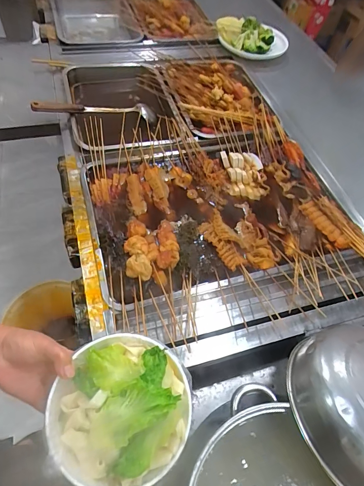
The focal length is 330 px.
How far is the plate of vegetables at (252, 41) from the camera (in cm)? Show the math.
Edges: (217, 37), (288, 40)
Actual size ~ 25.0 cm
Size in the image = sqrt((288 - 217)**2 + (40 - 37)**2) = 71 px
Depth = focal length * actual size / size in the image = 330 * 25.0 / 71 = 116.2 cm
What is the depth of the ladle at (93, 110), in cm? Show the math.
Edges: (31, 102), (156, 115)
Actual size ~ 34.4 cm
Size in the image = sqrt((156 - 31)**2 + (115 - 102)**2) = 126 px
Depth = focal length * actual size / size in the image = 330 * 34.4 / 126 = 90.1 cm
